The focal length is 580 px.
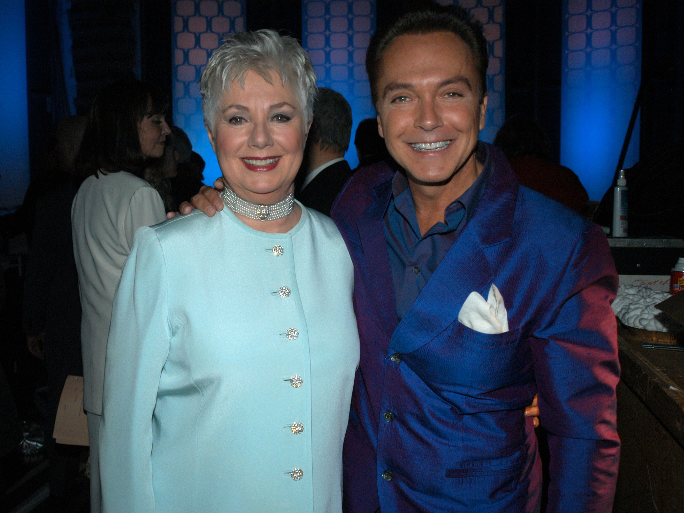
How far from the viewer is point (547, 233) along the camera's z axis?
1272 millimetres

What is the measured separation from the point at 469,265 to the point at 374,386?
0.38 meters

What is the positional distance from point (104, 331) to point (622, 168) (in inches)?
251

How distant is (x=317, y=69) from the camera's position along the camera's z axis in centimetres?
747

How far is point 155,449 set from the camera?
132cm

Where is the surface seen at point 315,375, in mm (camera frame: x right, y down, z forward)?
(-63, 279, 1358)

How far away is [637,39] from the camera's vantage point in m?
7.01

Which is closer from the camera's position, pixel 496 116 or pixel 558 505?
pixel 558 505

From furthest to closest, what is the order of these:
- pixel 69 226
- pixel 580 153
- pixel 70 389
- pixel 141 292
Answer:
pixel 580 153 → pixel 69 226 → pixel 70 389 → pixel 141 292

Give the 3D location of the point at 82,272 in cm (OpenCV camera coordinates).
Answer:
(-108, 6, 240)

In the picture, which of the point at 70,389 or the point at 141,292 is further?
the point at 70,389

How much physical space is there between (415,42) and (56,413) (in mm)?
2312

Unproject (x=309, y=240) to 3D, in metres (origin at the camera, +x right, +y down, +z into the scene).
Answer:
(-0.08, -0.04, 1.47)

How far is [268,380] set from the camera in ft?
4.27

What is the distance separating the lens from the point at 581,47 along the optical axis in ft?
23.5

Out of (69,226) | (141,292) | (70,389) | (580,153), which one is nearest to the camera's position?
(141,292)

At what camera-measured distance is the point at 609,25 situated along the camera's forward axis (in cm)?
707

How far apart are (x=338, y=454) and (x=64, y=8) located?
7.91 m

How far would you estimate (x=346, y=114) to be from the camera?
283cm

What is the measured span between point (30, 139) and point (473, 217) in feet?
25.1

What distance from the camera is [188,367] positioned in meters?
1.28

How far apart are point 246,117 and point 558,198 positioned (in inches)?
98.9

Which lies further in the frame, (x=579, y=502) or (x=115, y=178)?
(x=115, y=178)
